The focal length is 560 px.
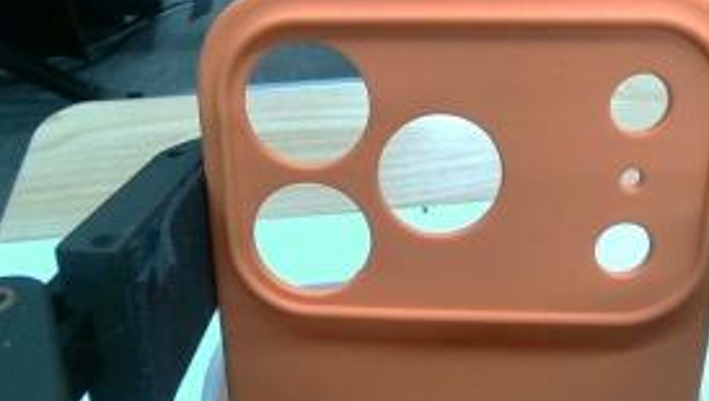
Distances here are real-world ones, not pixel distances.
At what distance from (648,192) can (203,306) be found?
0.07 metres

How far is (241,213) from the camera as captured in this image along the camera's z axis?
0.09m

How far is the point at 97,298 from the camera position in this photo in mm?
71

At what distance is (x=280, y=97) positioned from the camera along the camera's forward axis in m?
0.32

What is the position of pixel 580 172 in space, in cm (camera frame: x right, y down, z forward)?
(3.3, -0.4, 7.8)

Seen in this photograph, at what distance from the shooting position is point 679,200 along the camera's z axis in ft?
0.26

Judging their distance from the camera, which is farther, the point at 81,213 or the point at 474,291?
the point at 81,213

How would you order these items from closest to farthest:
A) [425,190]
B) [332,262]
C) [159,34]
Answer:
[332,262]
[425,190]
[159,34]

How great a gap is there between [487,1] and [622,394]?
6.5cm

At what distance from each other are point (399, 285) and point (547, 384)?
0.095ft

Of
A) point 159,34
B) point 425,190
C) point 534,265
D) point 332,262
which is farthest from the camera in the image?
point 159,34

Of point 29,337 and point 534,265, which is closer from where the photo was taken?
point 29,337

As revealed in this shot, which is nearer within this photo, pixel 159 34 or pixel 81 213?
pixel 81 213

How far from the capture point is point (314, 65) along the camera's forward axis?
1.30m

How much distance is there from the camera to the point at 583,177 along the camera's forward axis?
0.08 metres

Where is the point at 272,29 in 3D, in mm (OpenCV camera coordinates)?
(-11, -24, 76)

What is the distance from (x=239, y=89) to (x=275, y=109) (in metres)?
0.23

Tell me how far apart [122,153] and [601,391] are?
0.890ft

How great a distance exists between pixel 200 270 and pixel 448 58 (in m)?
0.05

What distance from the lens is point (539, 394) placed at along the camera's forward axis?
0.09 m

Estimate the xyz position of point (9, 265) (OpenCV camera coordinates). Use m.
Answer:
(-0.143, 0.026, 0.244)

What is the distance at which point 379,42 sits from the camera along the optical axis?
76 mm

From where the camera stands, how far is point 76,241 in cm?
7.0
